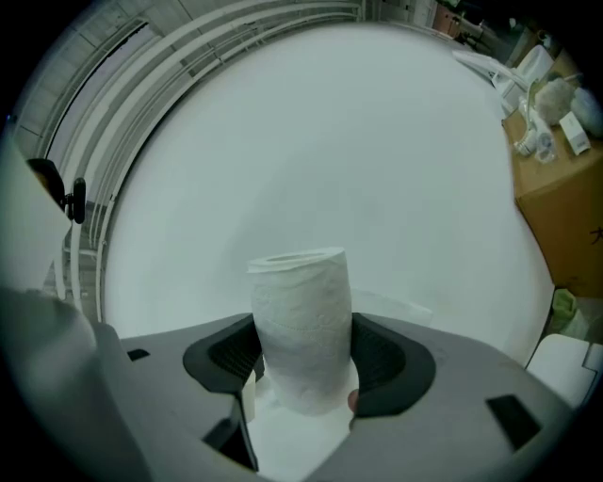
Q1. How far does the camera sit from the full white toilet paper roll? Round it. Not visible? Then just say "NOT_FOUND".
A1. 0.08 m

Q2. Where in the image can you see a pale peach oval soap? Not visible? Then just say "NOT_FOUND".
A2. NOT_FOUND

